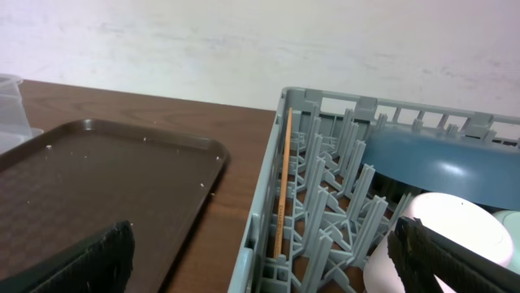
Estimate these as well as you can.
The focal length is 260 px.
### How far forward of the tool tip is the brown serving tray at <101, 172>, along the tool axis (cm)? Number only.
25.1

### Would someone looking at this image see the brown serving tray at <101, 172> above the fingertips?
Yes

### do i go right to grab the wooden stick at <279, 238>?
Yes

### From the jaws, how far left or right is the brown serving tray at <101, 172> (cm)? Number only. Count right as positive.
-22.4

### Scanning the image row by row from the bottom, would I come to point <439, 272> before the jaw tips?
Yes

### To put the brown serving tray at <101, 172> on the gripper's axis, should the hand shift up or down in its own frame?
down

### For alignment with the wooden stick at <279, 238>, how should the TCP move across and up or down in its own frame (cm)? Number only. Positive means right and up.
2.2, -13.7

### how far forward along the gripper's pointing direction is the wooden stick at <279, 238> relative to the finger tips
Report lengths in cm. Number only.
14.3

